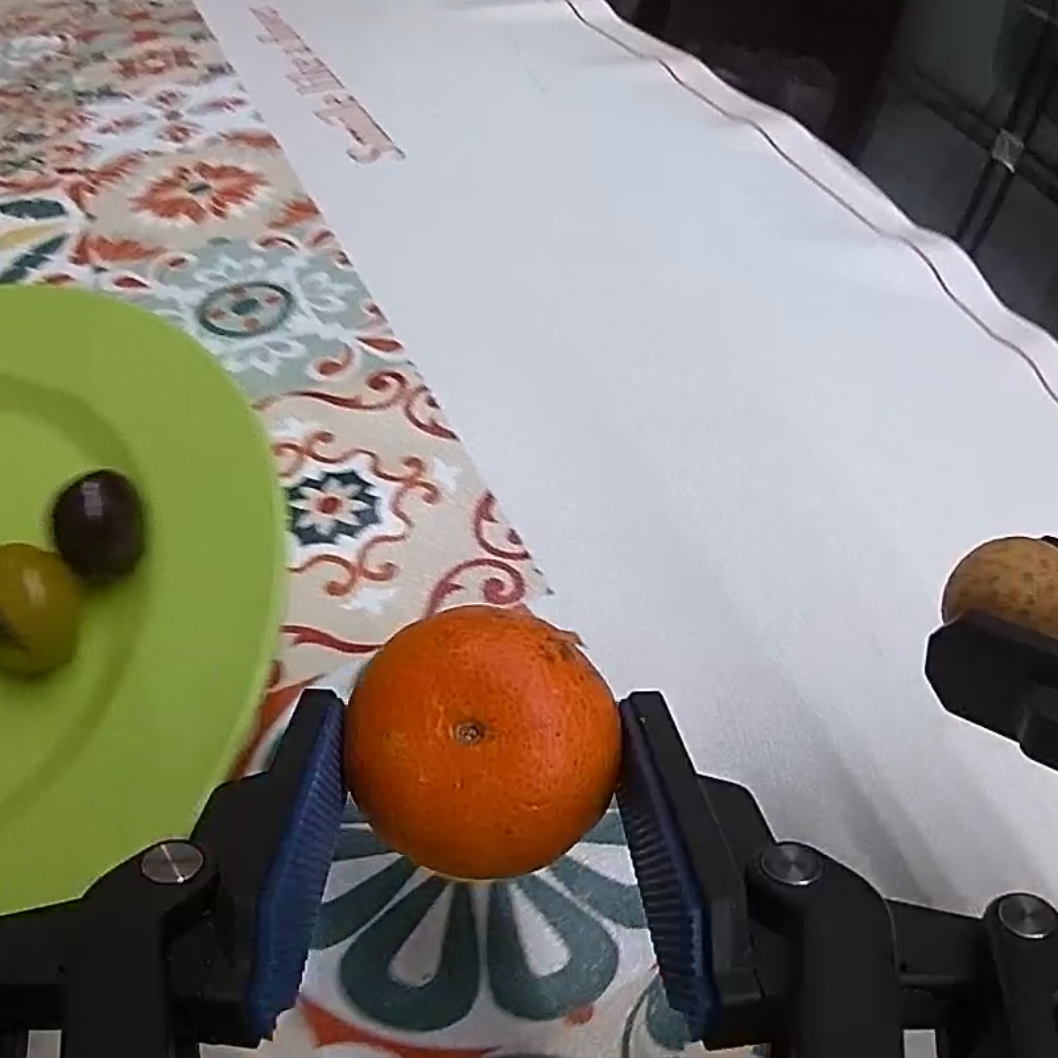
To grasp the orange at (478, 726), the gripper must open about 37 millimetres.
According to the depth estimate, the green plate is 146 millimetres from the camera.
